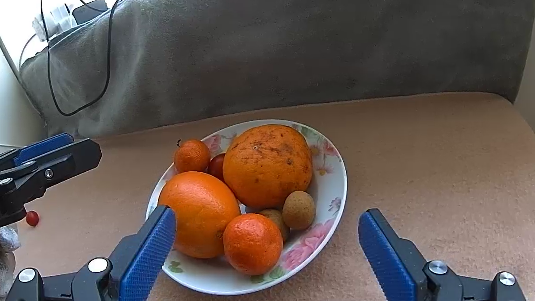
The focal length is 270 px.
(1) To get the brown fruit @ (299, 206) sliding away from the smooth orange @ (203, 205), which side of it do I hit, left or right, camera view?
A) right
B) left
Solution: B
(2) Sliding the brown fruit @ (299, 206) straight sideways in the image until it meets the smooth orange @ (203, 205), which direction would it travel: left or right?
A) right
B) left
Solution: B
